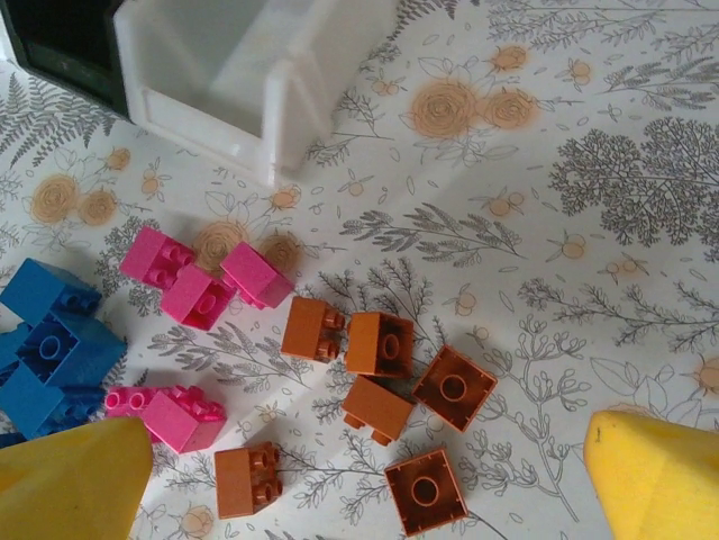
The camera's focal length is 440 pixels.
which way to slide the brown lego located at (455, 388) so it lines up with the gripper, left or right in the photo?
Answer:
Left
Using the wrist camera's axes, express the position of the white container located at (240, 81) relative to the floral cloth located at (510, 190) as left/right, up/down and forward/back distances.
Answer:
7.0 inches left / 3.6 inches up / 2.3 inches forward
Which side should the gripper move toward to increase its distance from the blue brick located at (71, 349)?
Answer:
Right
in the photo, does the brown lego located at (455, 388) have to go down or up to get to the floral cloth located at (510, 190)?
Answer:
Up
